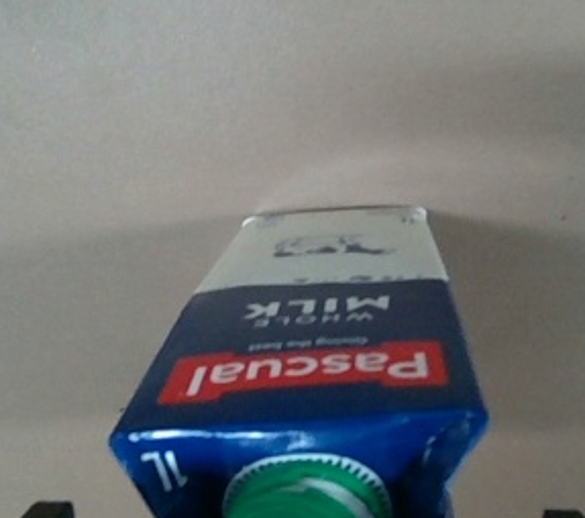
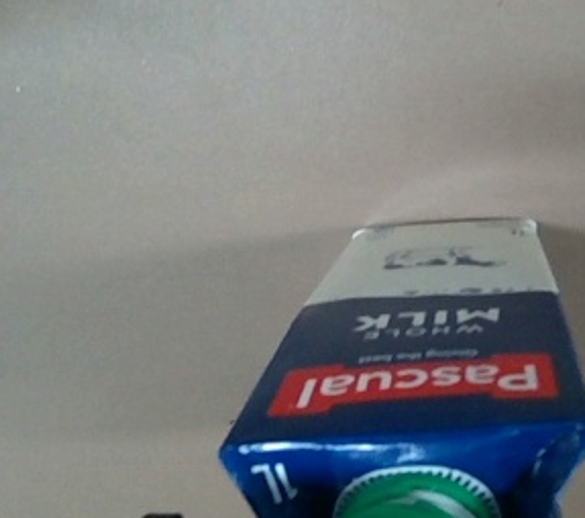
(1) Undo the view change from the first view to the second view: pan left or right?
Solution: right
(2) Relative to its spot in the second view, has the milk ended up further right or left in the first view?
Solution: left
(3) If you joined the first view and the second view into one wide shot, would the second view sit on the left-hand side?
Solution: yes
